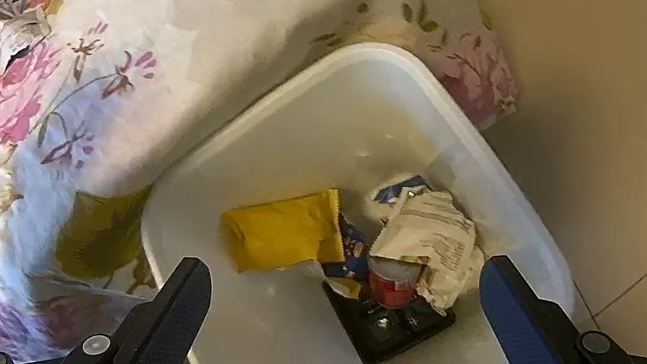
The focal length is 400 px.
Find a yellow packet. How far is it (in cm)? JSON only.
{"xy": [282, 232], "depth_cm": 35.6}
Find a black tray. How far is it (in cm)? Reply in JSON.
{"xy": [397, 327], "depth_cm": 41.1}
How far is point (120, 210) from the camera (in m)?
0.237
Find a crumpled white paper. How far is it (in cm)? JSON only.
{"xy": [432, 229], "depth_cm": 34.2}
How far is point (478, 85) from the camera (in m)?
0.340
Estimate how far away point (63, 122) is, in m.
0.244
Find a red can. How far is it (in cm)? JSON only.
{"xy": [390, 281], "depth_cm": 36.0}
